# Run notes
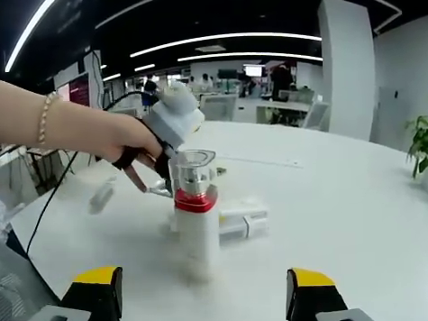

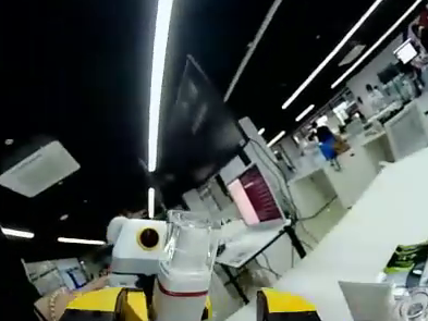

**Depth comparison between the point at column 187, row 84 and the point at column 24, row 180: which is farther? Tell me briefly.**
The point at column 24, row 180 is further.

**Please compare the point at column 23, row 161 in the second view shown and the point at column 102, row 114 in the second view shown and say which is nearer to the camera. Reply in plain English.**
The point at column 23, row 161 in the second view shown, by the look of it.

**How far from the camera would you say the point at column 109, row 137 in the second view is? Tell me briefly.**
The depth is 3.27 m.

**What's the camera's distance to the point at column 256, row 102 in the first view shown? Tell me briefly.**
Approximately 2.66 m.

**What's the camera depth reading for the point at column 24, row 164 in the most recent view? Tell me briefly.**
1.97 m or so.

